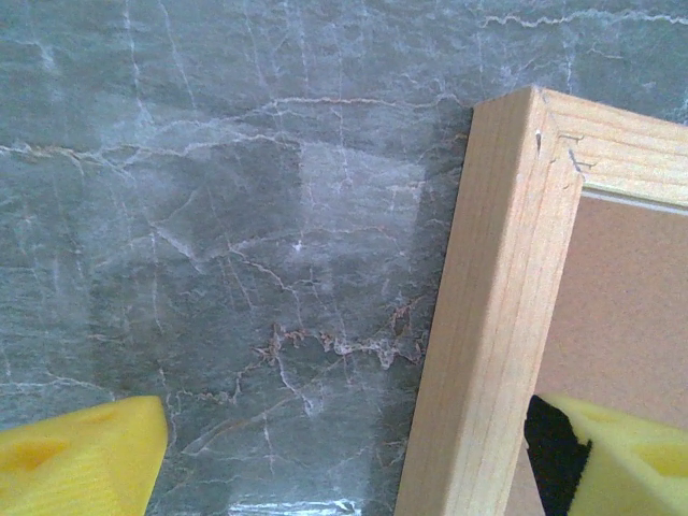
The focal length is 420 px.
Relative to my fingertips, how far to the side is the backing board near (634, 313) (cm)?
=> 9.6 cm to the right.
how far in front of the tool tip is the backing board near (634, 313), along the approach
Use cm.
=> 4.9 cm.
